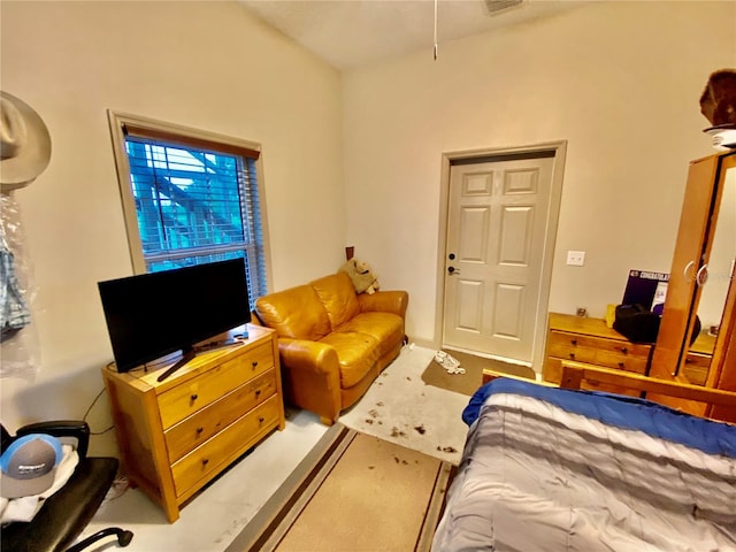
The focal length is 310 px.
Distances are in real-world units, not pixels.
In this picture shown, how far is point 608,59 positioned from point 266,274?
310cm

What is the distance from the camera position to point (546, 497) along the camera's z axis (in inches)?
37.2

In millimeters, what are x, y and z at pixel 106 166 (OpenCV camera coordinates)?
(-1386, -582, 1632)

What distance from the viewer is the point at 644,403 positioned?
1.44 m

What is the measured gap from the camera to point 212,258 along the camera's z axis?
89.9 inches

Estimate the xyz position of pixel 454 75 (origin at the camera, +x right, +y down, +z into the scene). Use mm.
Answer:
(782, -1807, 2773)

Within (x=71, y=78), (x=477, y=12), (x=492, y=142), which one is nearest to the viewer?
(x=71, y=78)

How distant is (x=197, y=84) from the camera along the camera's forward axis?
199cm

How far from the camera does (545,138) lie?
254cm

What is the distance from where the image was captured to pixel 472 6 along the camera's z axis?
2248 mm

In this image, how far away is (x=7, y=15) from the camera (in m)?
1.29

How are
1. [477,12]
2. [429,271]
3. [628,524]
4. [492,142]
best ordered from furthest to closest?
[429,271] > [492,142] > [477,12] > [628,524]

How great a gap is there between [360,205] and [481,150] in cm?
134

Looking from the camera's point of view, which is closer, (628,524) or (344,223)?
(628,524)

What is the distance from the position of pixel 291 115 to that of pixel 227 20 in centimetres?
75

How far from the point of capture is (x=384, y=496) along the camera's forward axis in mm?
1670

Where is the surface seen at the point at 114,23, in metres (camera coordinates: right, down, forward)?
(-1.31, -1.30, 1.59)

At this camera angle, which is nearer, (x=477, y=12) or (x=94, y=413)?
(x=94, y=413)

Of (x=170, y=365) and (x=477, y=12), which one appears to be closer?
(x=170, y=365)

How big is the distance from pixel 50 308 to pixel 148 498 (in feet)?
3.68

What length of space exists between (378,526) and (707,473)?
132cm

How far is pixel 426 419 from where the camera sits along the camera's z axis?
7.57 feet

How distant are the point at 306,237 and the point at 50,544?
2384 millimetres
